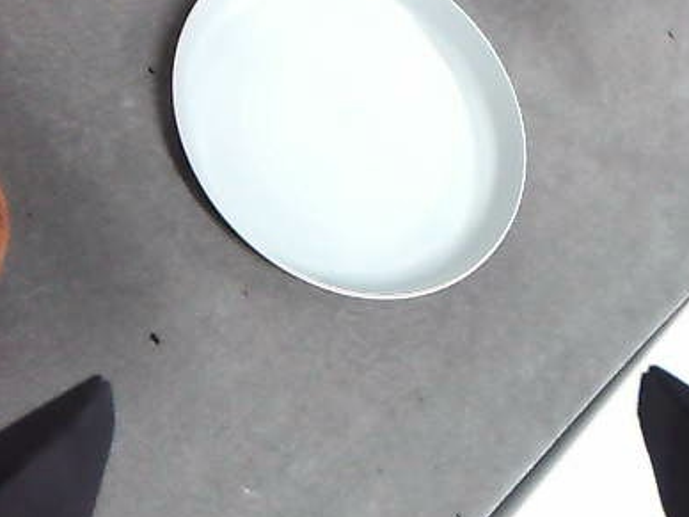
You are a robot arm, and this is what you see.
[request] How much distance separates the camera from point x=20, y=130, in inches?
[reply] 13.4 in, roughly.
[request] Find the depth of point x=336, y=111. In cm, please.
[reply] It's about 40.1 cm away.
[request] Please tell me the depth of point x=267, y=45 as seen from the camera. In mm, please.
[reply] Around 394 mm.
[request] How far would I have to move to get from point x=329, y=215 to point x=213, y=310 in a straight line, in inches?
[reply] About 2.8 in, straight-line.
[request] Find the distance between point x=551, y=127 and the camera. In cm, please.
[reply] The camera is 46.1 cm from point x=551, y=127.
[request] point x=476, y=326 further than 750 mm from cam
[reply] No
